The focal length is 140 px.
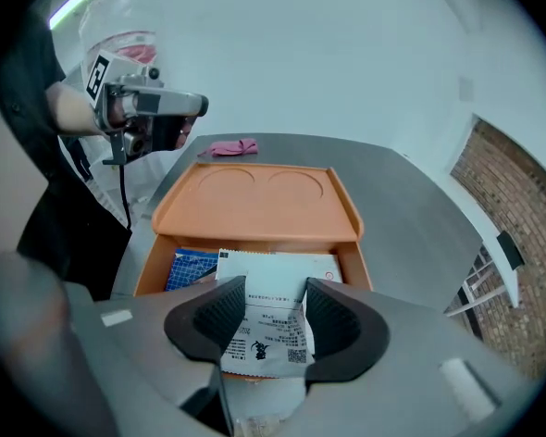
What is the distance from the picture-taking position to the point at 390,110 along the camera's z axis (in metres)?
0.510

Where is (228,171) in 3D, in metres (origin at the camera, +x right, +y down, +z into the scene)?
(-0.074, -0.076, 0.216)

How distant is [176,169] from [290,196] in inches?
14.51

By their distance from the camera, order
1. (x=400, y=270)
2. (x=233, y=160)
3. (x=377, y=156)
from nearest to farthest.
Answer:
1. (x=400, y=270)
2. (x=233, y=160)
3. (x=377, y=156)

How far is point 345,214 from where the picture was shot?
0.165 m

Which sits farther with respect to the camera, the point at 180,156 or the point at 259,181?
the point at 180,156

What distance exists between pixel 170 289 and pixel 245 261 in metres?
0.123

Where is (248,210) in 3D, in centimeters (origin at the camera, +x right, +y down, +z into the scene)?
(-2.9, -0.9, 16.5)

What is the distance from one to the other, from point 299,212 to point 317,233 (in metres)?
0.034

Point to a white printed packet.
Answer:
[266,337]

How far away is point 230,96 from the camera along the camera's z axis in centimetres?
45.3

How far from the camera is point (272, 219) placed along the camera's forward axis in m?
0.157

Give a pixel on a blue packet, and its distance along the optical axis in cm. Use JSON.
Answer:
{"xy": [188, 266], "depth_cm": 16.3}

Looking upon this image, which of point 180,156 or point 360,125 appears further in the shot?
point 360,125

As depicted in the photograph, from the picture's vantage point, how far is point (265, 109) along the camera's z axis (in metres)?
0.514

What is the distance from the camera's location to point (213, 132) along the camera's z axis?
55.9 centimetres

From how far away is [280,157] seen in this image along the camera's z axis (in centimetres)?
41.9

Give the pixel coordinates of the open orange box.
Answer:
(149,257)

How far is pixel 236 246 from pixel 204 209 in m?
0.060

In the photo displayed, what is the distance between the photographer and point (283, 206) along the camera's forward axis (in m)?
0.171
